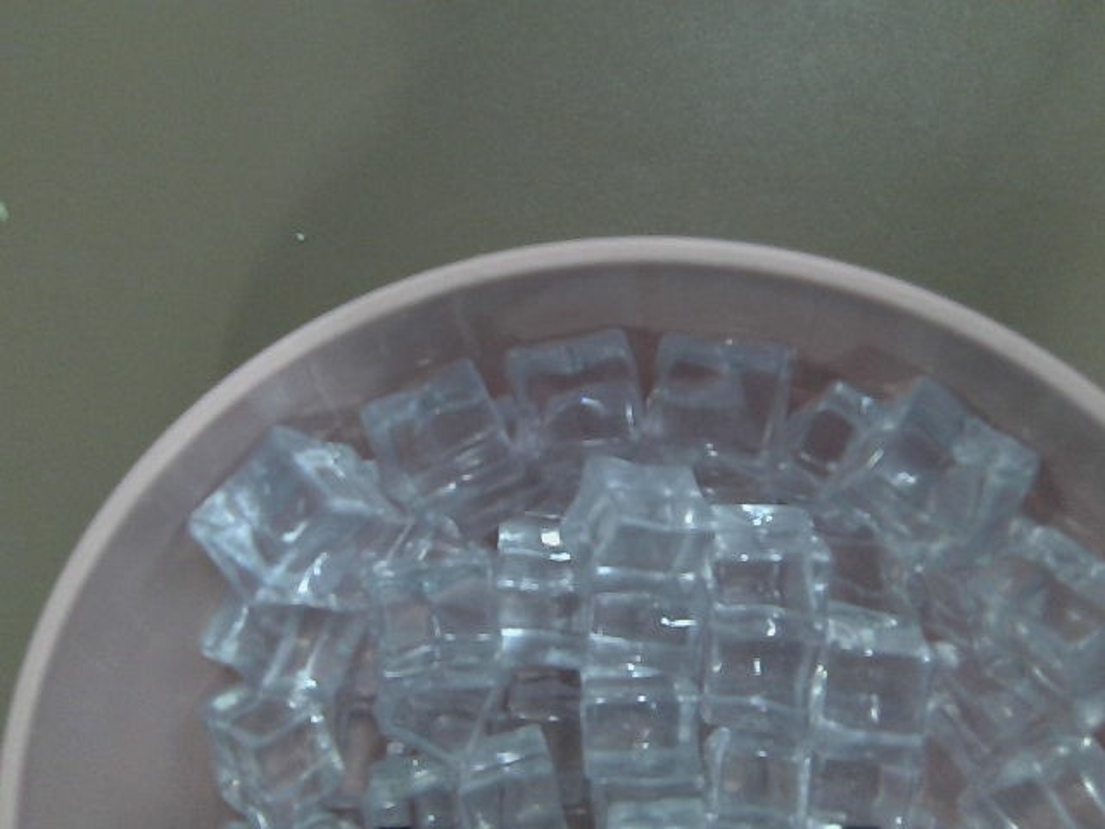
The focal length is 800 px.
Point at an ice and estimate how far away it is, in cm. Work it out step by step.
Location: (297, 527)
Edges: (243, 596), (369, 463)
Size in pixels = sqrt((369 - 243)^2 + (596 - 463)^2) = 183 px
Actual size: about 3.3 cm
Distance = focal length * actual size / size in pixels = 800 * 3.3 / 183 = 14.4 cm
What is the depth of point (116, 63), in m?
0.212
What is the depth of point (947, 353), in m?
0.137
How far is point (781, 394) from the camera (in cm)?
15.3
